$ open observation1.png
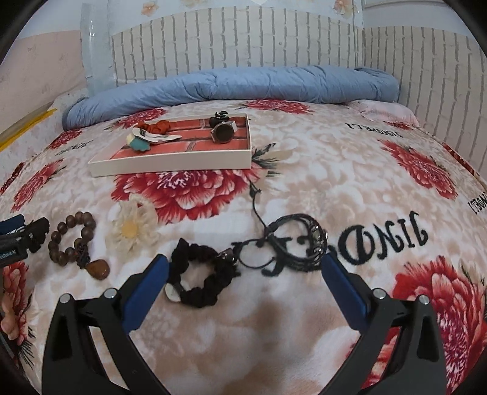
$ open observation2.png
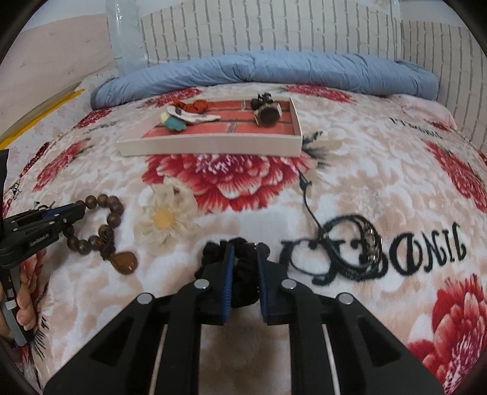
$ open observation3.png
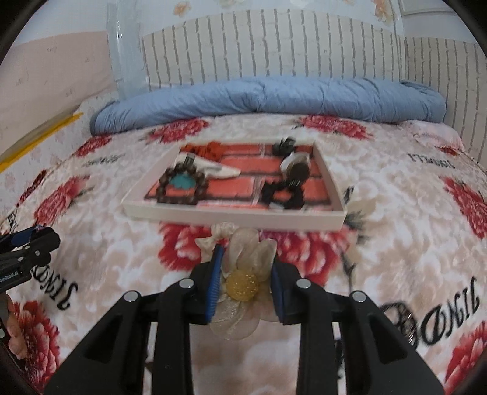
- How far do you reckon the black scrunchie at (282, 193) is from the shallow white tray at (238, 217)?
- roughly 9.8 centimetres
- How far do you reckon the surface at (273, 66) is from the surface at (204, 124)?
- roughly 64.5 centimetres
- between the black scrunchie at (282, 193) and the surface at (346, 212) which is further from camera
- the black scrunchie at (282, 193)
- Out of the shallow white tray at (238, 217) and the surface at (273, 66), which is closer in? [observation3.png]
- the shallow white tray at (238, 217)
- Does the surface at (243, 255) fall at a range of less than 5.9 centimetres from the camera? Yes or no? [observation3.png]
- no
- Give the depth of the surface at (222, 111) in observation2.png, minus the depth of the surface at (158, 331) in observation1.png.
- 31.2 centimetres
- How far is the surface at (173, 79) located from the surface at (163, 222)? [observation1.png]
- roughly 82.9 centimetres
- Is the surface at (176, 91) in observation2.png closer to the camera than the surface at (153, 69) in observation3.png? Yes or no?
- yes
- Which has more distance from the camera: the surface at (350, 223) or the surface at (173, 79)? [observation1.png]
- the surface at (173, 79)
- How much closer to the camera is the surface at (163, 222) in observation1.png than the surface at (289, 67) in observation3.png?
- 69.4 centimetres
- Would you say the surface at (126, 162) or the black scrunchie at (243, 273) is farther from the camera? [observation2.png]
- the surface at (126, 162)
